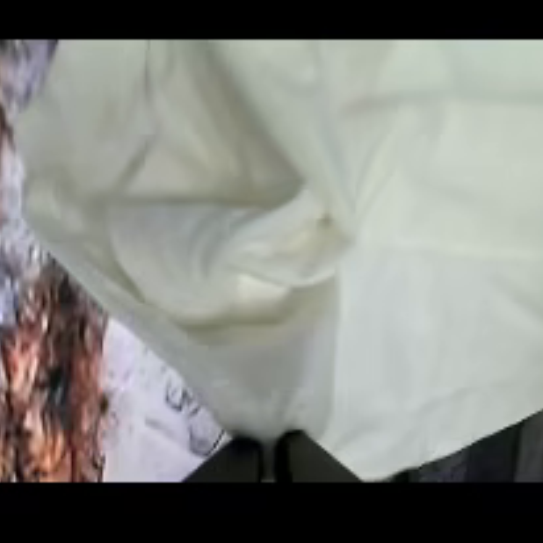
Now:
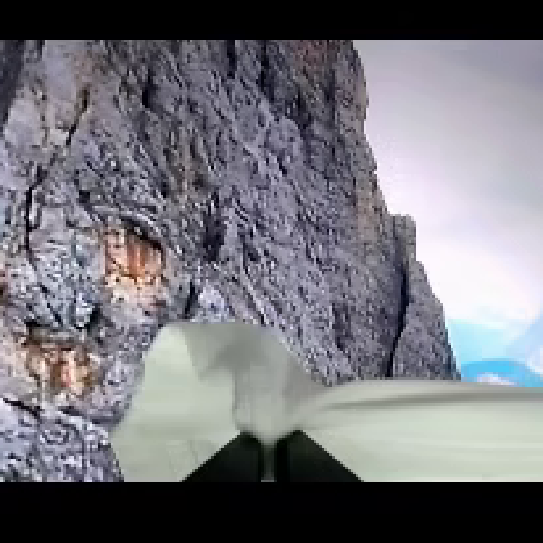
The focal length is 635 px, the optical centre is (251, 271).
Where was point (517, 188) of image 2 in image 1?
out of view
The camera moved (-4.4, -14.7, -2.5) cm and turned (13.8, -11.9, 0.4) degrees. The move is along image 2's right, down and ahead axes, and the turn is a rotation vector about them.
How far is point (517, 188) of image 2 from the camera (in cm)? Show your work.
Match in image 1: out of view, so can't triangulate
Estimated depth ≈ 38.4 cm
